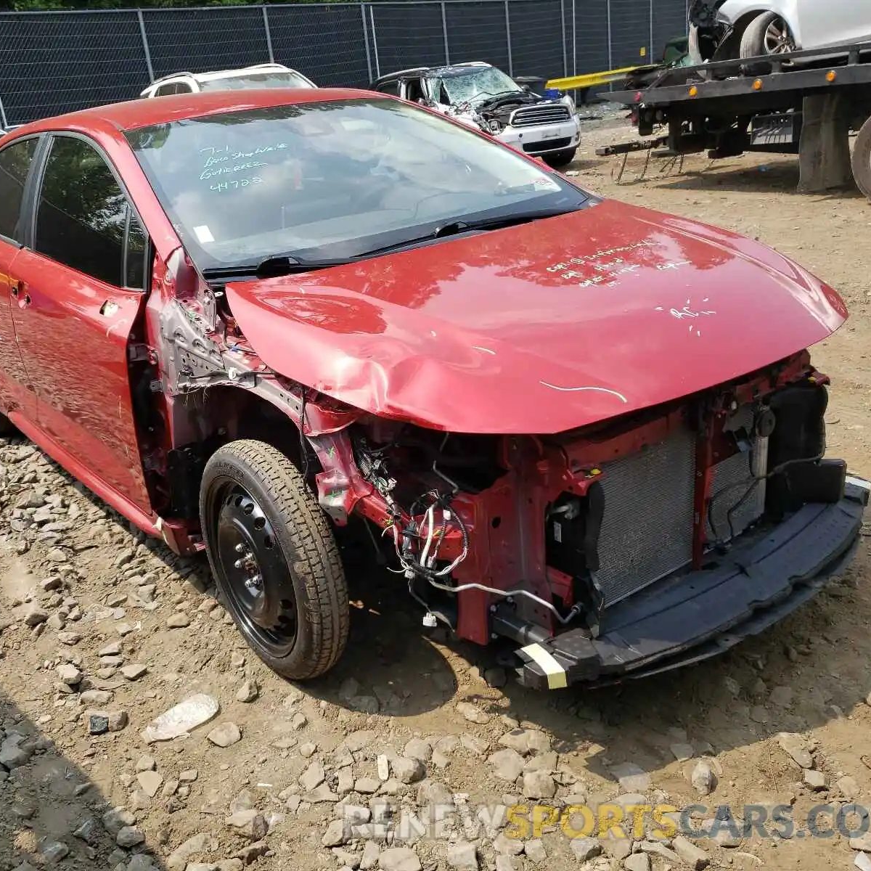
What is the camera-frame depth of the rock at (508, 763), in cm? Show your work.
Edges: (488, 761), (524, 761)
Actual size across the line of sight ≈ 10.6 cm
Apparent size = 524 − 488 = 36 px
Focal length ≈ 920 px
Depth = focal length × actual size / apparent size = 920 × 10.6 / 36 = 270.9 cm
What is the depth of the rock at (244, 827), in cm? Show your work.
Edges: (226, 823), (267, 823)
Actual size across the line of sight ≈ 11.5 cm
Apparent size = 267 − 226 = 41 px
Depth = focal length × actual size / apparent size = 920 × 11.5 / 41 = 258.0 cm
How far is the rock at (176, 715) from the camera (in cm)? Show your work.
Edges: (146, 742), (215, 698)
Actual size across the line of sight ≈ 27.2 cm
Apparent size = √((215 − 146)² + (742 − 698)²) = 82 px
Depth = focal length × actual size / apparent size = 920 × 27.2 / 82 = 305.2 cm
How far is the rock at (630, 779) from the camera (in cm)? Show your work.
Edges: (614, 765), (646, 791)
Actual size across the line of sight ≈ 11.7 cm
Apparent size = √((646 − 614)² + (791 − 765)²) = 41 px
Depth = focal length × actual size / apparent size = 920 × 11.7 / 41 = 262.5 cm
